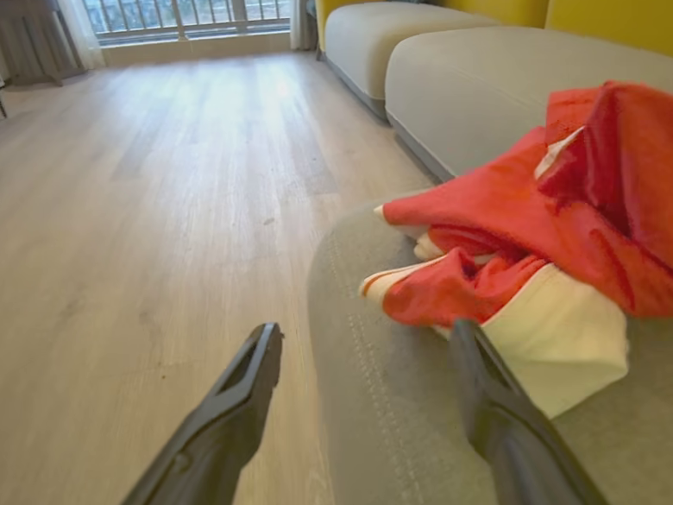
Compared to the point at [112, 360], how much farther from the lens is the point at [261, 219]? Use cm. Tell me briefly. 40 cm farther.
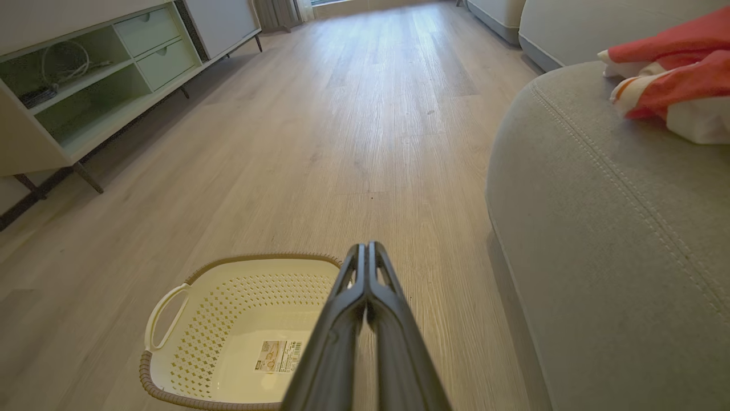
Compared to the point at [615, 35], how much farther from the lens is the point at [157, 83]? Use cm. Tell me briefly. 60 cm farther.
